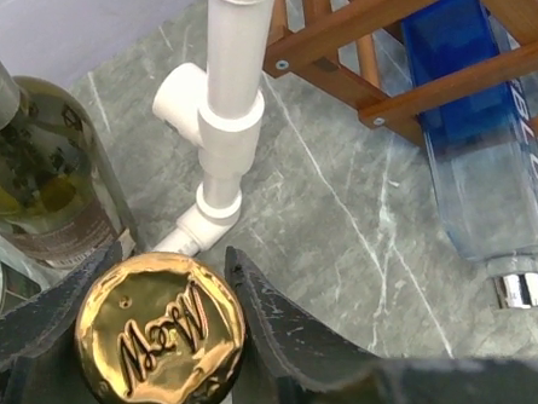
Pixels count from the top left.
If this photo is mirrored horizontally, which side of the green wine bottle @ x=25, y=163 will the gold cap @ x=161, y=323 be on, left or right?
Left
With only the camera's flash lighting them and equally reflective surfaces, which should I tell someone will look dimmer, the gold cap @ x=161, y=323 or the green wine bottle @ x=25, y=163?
The green wine bottle
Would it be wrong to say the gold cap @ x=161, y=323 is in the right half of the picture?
Yes
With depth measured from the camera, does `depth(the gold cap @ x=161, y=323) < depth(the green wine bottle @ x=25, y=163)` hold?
Yes
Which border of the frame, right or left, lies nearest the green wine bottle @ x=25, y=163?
Left
